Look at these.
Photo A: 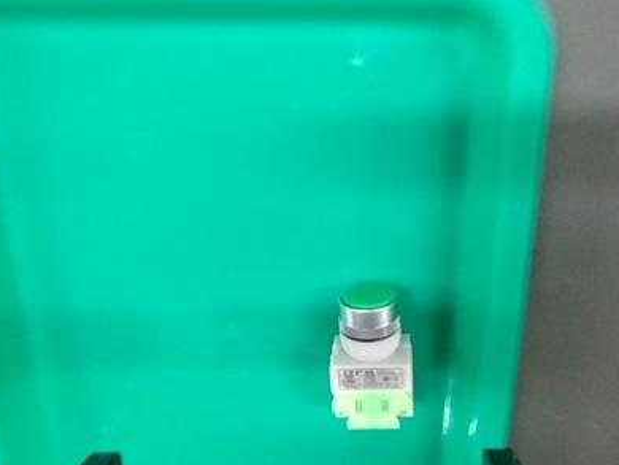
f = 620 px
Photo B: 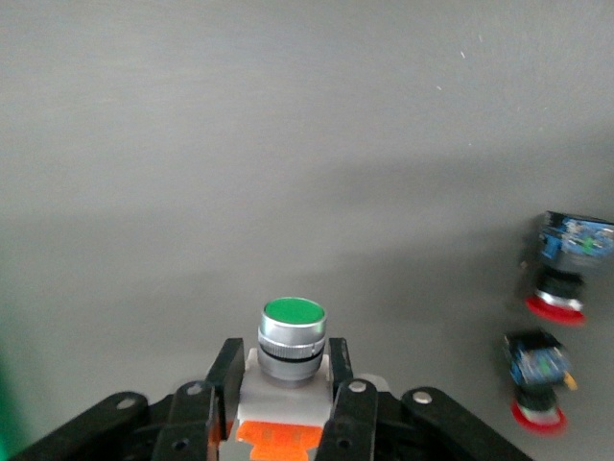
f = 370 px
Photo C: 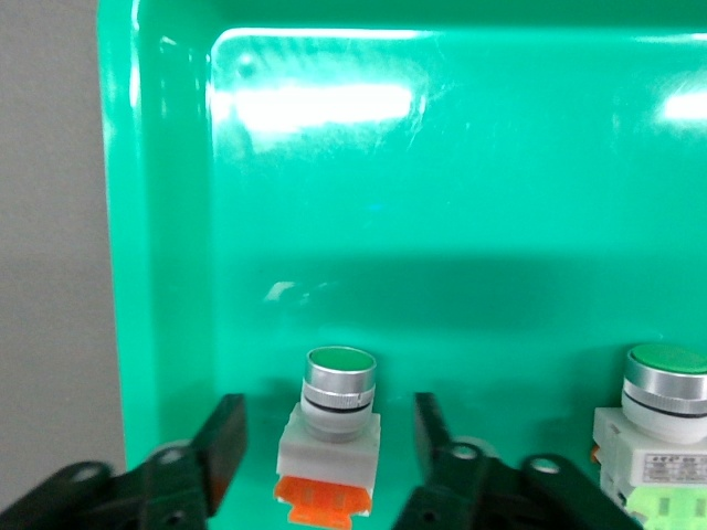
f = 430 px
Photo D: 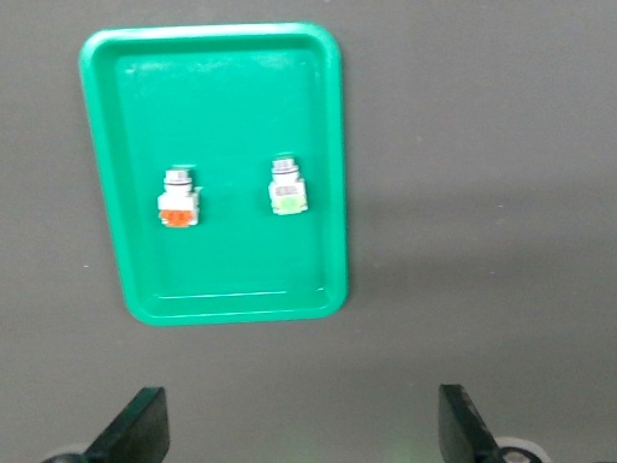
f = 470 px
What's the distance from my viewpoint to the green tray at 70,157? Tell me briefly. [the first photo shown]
Roughly 11.2 in.

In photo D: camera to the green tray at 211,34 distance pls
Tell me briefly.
It's 19.1 in away.

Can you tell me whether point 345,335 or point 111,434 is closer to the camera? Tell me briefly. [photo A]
Point 345,335 is nearer the lens.

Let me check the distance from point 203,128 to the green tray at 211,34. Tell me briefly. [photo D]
Just about 3.9 in.

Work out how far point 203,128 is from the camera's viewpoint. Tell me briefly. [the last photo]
Close to 21.0 in.

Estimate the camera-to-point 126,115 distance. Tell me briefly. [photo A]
Close to 10.8 in.

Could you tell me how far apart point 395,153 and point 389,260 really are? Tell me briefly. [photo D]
Around 5.2 in, point to point.

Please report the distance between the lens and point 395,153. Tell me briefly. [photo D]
It's roughly 21.2 in from the lens.

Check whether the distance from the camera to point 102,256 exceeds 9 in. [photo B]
Yes.

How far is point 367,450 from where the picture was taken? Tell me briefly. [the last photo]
26.1 in from the camera.

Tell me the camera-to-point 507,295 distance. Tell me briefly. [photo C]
Close to 6.6 in.

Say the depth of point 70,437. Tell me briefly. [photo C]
It's roughly 7.8 in from the lens.

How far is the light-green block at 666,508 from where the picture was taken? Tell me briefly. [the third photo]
About 5.9 in from the camera.

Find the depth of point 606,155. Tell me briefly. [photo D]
Approximately 21.1 in.

